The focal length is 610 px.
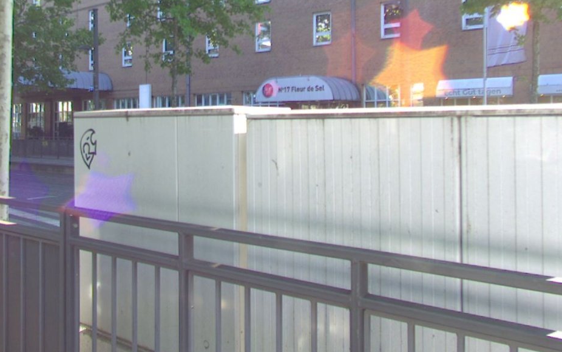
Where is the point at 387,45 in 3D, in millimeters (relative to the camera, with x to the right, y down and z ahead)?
(5126, -6229, 30552)

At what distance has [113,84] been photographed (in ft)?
138

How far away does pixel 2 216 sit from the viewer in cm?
940

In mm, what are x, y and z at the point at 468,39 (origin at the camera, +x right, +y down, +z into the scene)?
(8269, -5981, 28469)

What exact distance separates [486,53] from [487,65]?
4973mm

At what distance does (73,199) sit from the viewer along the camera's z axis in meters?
13.5

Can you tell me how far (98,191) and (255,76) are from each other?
68.2 ft

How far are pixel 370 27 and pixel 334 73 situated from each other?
9.60 ft

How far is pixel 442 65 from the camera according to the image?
95.8ft

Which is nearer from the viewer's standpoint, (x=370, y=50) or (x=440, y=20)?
(x=440, y=20)

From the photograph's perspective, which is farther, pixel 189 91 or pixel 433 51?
pixel 189 91

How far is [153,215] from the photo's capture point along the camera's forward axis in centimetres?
1121

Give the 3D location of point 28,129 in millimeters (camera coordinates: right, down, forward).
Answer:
(-21567, -3730, 49103)

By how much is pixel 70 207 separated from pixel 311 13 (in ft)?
77.0

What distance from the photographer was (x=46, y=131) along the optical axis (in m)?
47.0

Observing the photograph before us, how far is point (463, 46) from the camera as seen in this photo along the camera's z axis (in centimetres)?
2858

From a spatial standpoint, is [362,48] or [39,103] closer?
[362,48]

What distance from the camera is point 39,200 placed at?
13.2 metres

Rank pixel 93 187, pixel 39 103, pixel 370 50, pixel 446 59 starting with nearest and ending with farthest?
pixel 93 187
pixel 446 59
pixel 370 50
pixel 39 103

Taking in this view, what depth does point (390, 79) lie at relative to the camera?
30572 mm

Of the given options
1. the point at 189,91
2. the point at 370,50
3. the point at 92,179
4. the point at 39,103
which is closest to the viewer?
the point at 92,179

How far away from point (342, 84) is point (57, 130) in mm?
23949

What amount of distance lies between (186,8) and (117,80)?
24.6 m
